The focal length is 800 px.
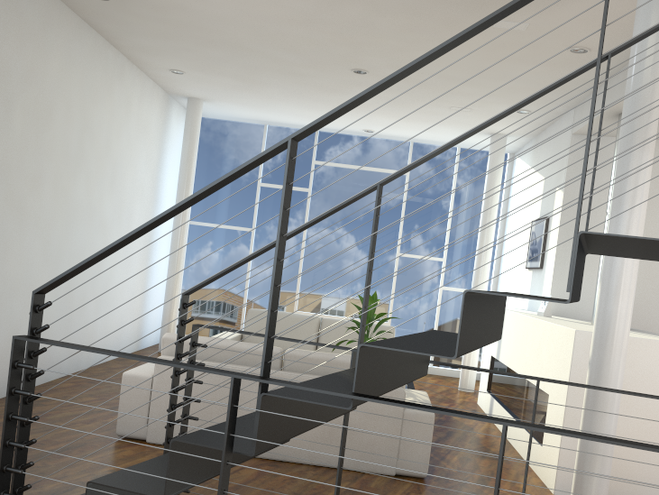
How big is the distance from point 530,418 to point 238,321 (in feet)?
14.4

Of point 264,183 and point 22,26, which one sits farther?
point 264,183

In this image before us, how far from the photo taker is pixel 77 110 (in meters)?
5.38

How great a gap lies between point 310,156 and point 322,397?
21.6 feet

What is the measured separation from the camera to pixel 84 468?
346cm

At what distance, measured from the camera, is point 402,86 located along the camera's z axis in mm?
6030

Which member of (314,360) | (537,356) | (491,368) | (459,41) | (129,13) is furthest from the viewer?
(491,368)

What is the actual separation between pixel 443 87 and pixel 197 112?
264 cm

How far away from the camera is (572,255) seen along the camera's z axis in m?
1.83

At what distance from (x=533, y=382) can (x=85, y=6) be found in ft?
11.7

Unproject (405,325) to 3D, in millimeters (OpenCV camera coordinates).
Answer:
(805, 825, 8453)

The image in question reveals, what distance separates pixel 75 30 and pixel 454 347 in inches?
156

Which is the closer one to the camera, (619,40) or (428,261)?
(619,40)

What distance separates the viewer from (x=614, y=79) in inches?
197

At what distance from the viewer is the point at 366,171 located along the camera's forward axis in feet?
27.9

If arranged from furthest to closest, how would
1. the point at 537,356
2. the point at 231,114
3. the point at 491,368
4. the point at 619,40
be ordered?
the point at 231,114 > the point at 491,368 > the point at 537,356 > the point at 619,40

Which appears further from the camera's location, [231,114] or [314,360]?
[231,114]

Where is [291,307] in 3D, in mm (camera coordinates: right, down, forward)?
(-404, 636, 8514)

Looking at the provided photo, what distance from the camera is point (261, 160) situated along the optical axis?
213 cm

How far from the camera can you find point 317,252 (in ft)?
27.9

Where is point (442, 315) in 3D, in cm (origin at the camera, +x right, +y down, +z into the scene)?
(120, 72, 844)

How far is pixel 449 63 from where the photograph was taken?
524cm

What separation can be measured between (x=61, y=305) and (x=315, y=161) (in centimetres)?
371
